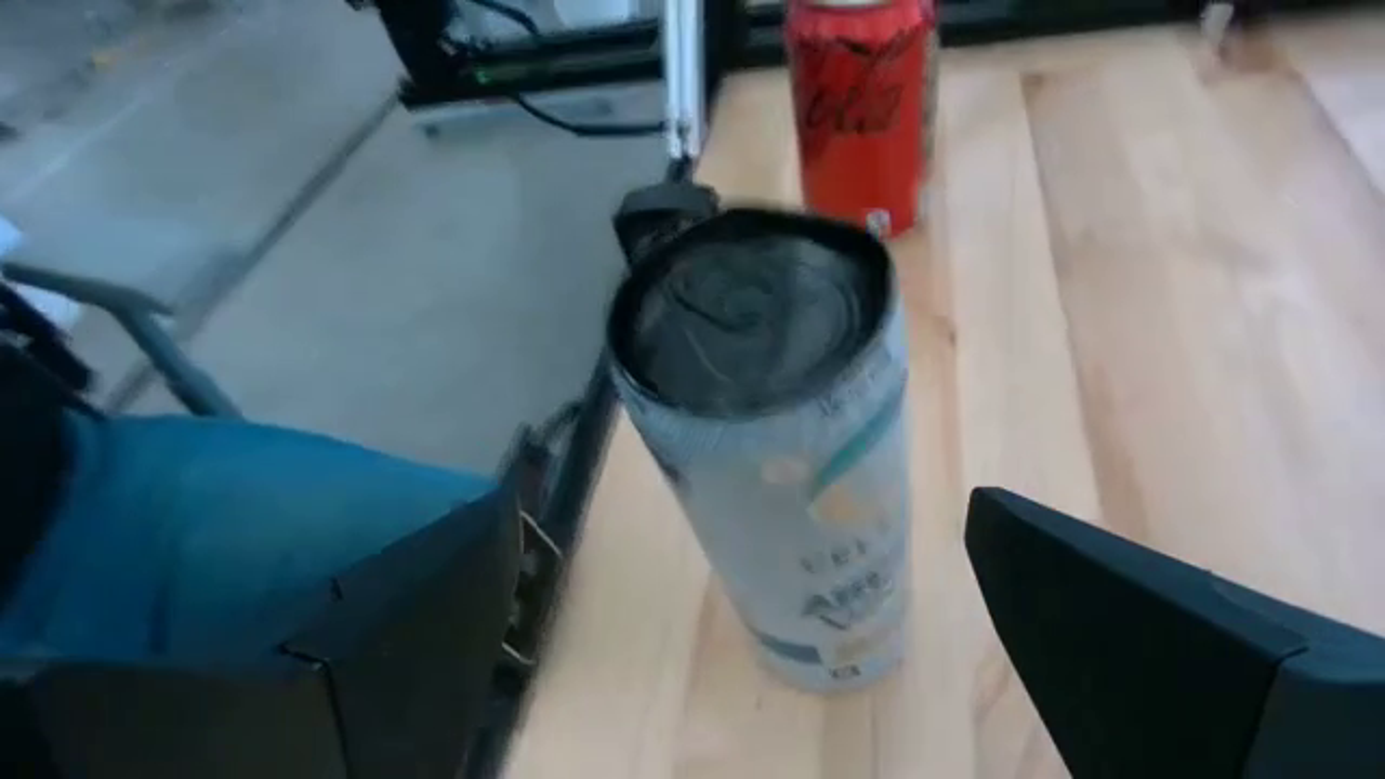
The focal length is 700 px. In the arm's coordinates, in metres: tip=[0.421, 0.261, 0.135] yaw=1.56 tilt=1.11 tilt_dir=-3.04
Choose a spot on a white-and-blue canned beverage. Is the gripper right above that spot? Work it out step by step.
White-and-blue canned beverage: at (758, 321)
Spot straight below the gripper: (826, 768)
Offset right in the picture ≈ 0.004 m
Offset up in the picture ≈ 0.040 m
Picture right, in the arm's axes = (cos(yaw), sin(yaw)) = (cos(1.56), sin(1.56)) = (0.011, 1.000)
Picture up, in the arm's axes = (-sin(yaw), cos(yaw)) = (-1.000, 0.011)
Move = offset right × picture right + offset up × picture up = 0.004 × (0.011, 1.000) + 0.040 × (-1.000, 0.011) = (-0.040, 0.004) m
Target = tip + move = (0.421, 0.261) + (-0.040, 0.004) = (0.381, 0.265) m
Length of the move = √((-0.040)² + 0.004²) = 0.040 m
Lined up (within 0.02 m)? 0.040 ≥ 0.02, so no
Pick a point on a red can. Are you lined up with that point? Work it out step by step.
Red can: at (858, 40)
Spot straight below the gripper: (826, 768)
Offset right in the picture ≈ 0.053 m
Offset up in the picture ≈ 0.238 m
Picture right, in the arm's axes = (cos(yaw), sin(yaw)) = (cos(1.56), sin(1.56)) = (0.011, 1.000)
Picture up, in the arm's axes = (-sin(yaw), cos(yaw)) = (-1.000, 0.011)
Move = offset right × picture right + offset up × picture up = 0.053 × (0.011, 1.000) + 0.238 × (-1.000, 0.011) = (-0.237, 0.056) m
Target = tip + move = (0.421, 0.261) + (-0.237, 0.056) = (0.184, 0.317) m
Length of the move = √((-0.237)² + 0.056²) = 0.244 m
Lined up (within 0.02 m)? 0.244 ≥ 0.02, so no
